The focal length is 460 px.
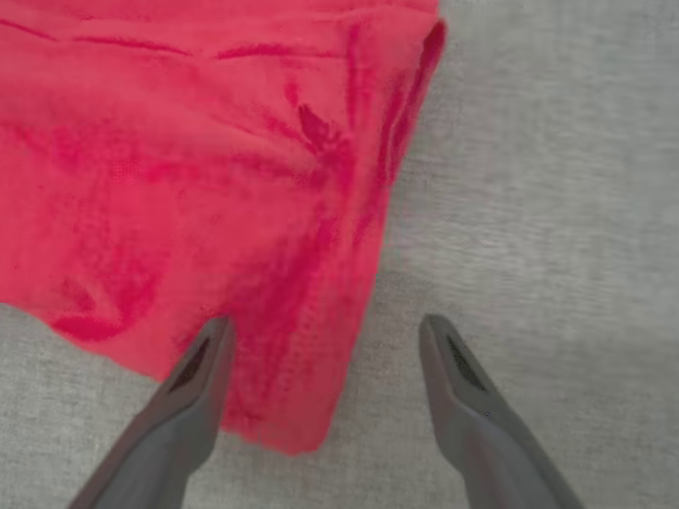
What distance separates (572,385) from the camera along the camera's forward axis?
4.82 inches

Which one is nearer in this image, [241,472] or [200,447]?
[200,447]

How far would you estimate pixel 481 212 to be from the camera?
0.412 ft

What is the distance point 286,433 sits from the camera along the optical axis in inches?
4.68

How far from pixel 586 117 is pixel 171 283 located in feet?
0.402

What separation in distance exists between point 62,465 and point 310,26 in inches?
5.53

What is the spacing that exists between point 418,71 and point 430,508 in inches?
4.54

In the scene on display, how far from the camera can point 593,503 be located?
121 mm

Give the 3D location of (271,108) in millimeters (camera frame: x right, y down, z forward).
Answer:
(-18, -38, 115)

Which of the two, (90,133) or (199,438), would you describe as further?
(90,133)

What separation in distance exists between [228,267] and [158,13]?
0.246 feet

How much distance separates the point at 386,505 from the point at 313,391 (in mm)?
37

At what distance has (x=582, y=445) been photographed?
121 millimetres

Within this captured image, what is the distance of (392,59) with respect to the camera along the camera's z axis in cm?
11.4

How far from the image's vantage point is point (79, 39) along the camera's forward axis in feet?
0.391

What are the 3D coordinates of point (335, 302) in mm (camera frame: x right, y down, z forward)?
(-1, 12, 117)

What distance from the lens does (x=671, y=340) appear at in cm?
12.3

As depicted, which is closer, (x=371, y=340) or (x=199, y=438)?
(x=199, y=438)

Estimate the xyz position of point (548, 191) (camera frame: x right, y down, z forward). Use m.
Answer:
(0.057, -0.017, 0.126)

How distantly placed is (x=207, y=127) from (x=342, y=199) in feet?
0.127

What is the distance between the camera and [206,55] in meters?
0.117
